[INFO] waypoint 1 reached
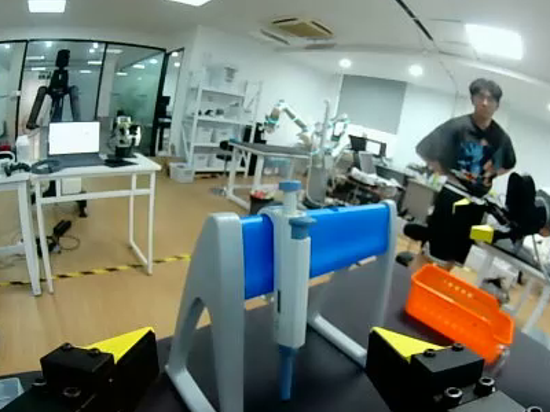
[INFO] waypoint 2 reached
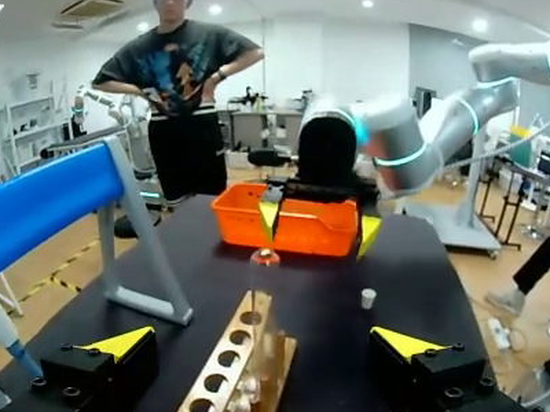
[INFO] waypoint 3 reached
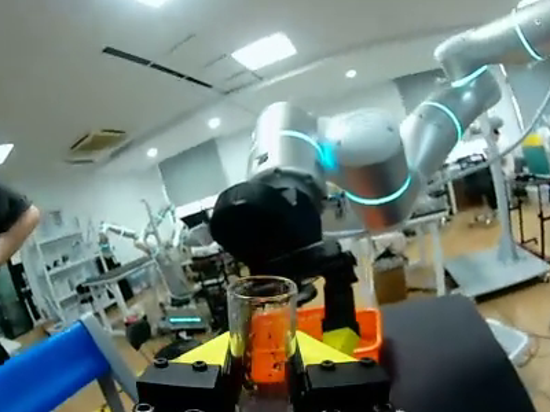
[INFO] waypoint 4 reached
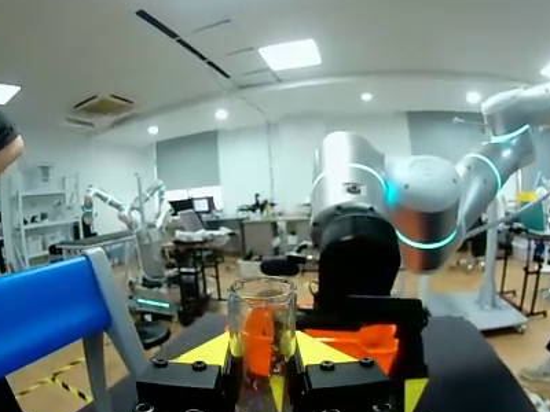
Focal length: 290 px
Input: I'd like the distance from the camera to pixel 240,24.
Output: about 7.4 feet
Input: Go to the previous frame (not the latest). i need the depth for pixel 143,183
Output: about 19.4 feet
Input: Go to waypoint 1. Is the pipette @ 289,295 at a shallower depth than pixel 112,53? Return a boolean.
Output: true
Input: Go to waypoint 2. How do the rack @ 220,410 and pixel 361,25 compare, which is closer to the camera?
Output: the rack @ 220,410
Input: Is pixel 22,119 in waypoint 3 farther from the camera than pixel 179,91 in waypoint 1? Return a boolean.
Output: false
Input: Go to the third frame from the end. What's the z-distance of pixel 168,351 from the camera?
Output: about 1.1 feet
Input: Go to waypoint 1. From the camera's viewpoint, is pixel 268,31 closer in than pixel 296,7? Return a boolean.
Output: false
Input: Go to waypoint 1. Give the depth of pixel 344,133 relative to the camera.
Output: about 11.2 feet
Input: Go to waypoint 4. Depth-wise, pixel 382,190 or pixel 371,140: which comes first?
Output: pixel 382,190
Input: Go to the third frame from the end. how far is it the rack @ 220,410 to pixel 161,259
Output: about 0.7 feet
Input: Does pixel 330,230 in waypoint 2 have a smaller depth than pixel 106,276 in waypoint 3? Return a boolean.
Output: true
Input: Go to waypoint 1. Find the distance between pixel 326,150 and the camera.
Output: about 10.8 feet
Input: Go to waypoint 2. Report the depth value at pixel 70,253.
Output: about 6.3 feet
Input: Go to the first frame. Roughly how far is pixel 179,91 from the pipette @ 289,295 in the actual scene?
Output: about 16.5 feet
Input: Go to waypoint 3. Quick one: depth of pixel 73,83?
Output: about 6.8 feet
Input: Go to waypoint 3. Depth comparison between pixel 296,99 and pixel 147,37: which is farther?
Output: pixel 296,99
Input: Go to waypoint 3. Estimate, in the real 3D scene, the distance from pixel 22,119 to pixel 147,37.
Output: about 5.4 feet
